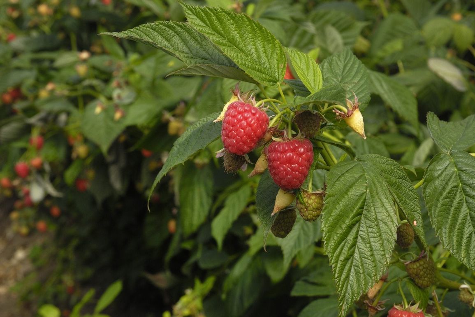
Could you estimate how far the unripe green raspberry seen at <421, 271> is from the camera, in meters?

0.323

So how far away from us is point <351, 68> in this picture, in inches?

13.6

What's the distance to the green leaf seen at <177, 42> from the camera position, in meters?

0.306

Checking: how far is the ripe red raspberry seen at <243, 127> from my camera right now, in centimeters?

28.6

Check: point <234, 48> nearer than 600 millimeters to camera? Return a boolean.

true

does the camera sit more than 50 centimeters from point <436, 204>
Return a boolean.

false

